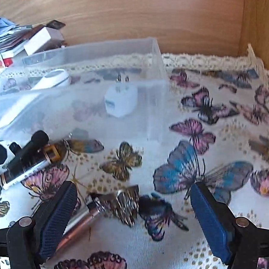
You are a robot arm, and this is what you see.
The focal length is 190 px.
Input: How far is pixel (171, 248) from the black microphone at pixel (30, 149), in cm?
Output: about 16.8 cm
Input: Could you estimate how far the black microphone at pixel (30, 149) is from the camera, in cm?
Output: about 17.8 cm
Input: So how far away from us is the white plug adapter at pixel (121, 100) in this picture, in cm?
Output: about 16.9 cm
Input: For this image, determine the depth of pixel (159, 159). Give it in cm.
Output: about 18.5 cm
